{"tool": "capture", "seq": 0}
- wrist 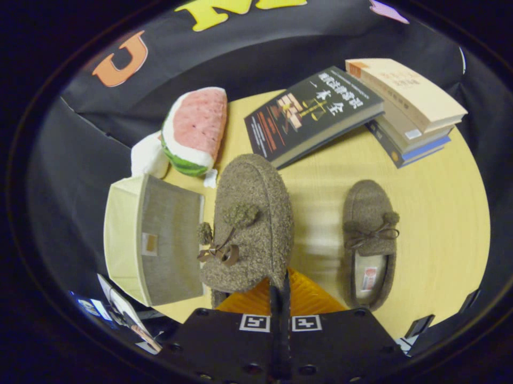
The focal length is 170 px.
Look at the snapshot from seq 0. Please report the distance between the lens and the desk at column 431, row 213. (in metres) 0.187 m
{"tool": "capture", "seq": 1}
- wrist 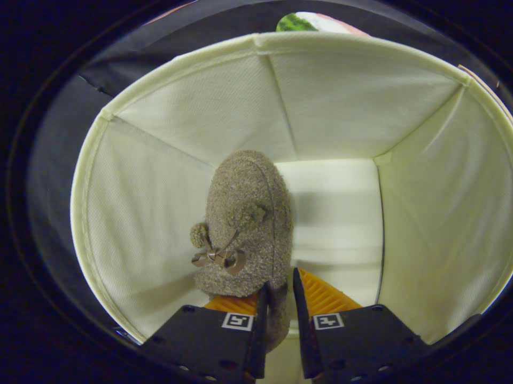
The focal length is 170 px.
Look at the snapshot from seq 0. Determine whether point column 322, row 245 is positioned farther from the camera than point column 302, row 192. no
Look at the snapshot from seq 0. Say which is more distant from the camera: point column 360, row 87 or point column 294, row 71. point column 294, row 71
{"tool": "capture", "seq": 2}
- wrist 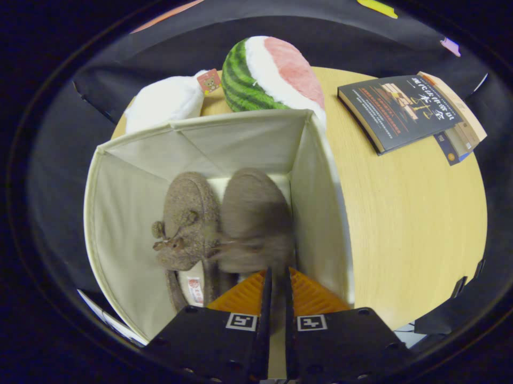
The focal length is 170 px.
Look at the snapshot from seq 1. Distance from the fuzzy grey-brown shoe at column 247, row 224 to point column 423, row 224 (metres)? 0.129 m
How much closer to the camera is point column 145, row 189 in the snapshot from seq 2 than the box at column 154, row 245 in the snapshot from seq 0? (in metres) 0.052 m
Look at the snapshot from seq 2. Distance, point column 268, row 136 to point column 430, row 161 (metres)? 0.392 m
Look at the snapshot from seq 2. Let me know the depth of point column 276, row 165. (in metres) 0.196 m
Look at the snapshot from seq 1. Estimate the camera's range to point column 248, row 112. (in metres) 0.092 m
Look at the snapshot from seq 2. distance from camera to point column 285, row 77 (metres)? 0.163 m
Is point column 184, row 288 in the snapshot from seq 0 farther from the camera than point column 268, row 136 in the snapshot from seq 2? yes
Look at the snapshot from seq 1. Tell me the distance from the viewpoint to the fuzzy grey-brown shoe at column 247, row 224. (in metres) 0.119 m
